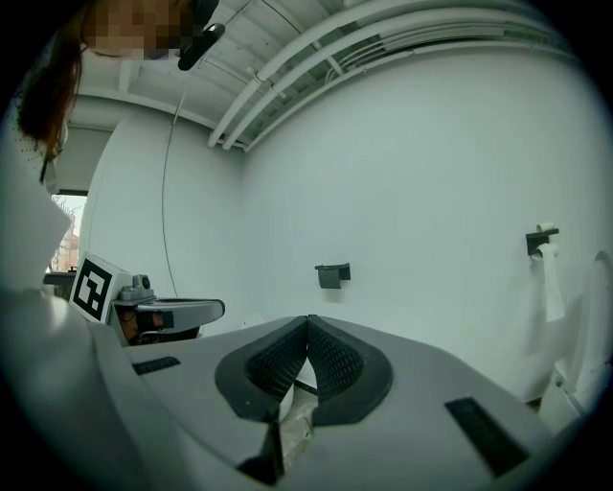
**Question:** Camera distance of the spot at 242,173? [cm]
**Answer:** 161 cm

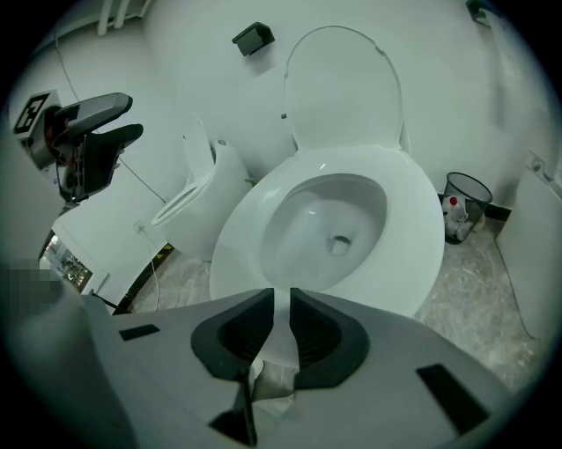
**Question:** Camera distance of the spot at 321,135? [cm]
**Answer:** 36 cm

